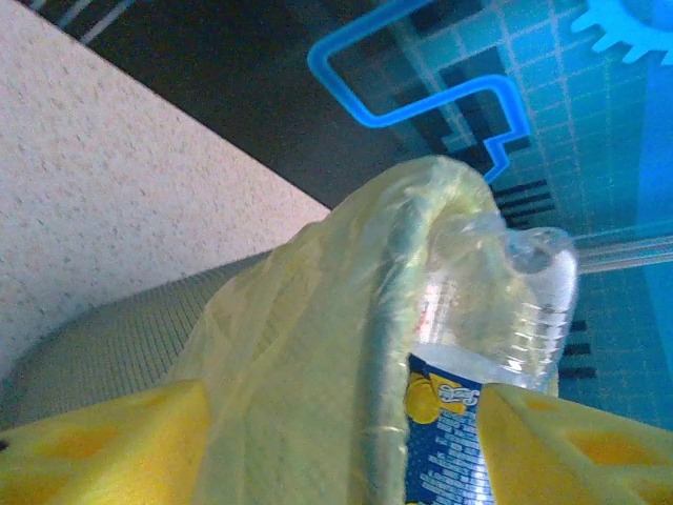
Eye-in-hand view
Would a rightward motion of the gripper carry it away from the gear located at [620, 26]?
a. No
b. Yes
a

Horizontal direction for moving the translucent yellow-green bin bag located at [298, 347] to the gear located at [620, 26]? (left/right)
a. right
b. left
a

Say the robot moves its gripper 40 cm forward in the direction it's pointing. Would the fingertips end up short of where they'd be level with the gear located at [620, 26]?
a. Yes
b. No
b

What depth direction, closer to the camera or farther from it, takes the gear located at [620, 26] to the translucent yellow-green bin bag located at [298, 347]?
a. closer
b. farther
a

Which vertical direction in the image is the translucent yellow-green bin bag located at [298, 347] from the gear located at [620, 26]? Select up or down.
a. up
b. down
b

